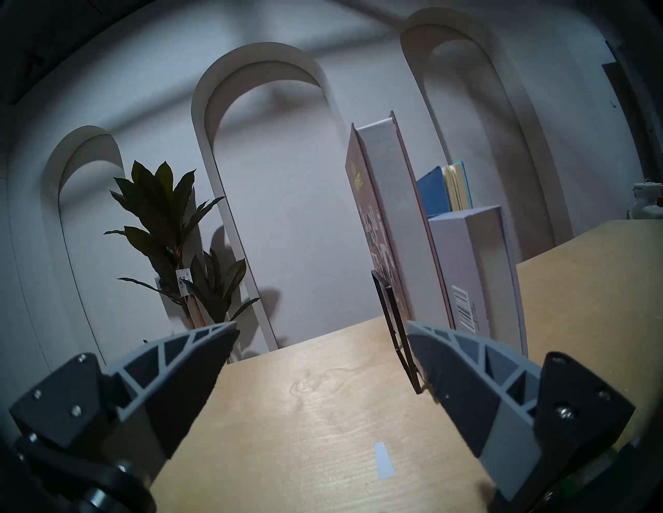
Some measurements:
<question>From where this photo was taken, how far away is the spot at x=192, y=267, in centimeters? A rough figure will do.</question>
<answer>The depth is 118 cm.</answer>
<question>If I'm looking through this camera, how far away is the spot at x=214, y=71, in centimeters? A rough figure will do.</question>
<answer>Maybe 135 cm.</answer>
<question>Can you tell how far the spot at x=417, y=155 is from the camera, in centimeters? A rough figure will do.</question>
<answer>I'd say 136 cm.</answer>
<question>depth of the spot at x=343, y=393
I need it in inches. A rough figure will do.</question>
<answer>Estimated at 13 in.</answer>
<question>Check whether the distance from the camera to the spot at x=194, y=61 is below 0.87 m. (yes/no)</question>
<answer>no</answer>
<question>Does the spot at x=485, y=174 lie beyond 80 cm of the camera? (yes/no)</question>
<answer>yes</answer>
